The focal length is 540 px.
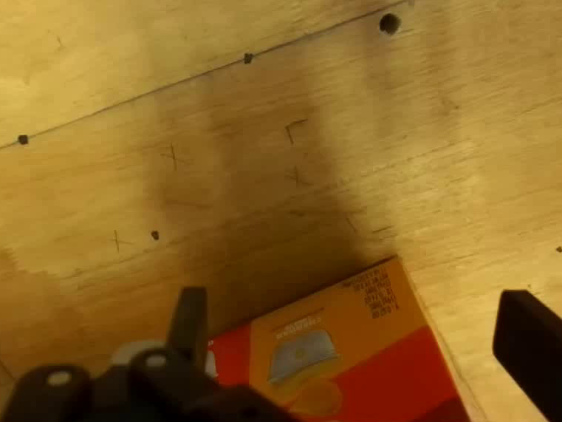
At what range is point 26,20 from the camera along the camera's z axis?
256 millimetres

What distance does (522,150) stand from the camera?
0.975ft

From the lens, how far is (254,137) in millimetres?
288

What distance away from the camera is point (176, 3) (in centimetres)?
25.6

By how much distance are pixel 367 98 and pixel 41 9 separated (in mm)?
164

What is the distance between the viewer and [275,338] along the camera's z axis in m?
0.293

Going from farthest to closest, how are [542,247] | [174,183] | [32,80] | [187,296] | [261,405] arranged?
[542,247] → [174,183] → [32,80] → [187,296] → [261,405]

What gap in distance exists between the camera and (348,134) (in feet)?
0.950

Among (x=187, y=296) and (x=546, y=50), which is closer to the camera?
(x=187, y=296)

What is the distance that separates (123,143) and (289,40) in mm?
101

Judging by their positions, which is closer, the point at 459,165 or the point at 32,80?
the point at 32,80

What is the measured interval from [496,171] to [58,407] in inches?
10.47

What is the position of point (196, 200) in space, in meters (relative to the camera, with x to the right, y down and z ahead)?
(-0.047, -0.006, 0.303)

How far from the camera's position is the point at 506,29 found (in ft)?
0.880

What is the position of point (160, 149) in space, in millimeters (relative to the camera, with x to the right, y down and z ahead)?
(-65, -33, 288)

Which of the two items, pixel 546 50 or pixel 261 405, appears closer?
pixel 261 405

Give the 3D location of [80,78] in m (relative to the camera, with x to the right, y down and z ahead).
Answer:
(-0.101, -0.066, 0.270)

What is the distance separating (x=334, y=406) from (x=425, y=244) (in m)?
0.131

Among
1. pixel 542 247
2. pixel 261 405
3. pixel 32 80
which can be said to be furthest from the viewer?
pixel 542 247

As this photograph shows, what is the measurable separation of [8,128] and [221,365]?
0.172 metres

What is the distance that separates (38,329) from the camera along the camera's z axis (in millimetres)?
338

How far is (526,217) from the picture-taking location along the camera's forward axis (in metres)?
0.316

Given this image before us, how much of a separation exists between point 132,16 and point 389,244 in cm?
18.6
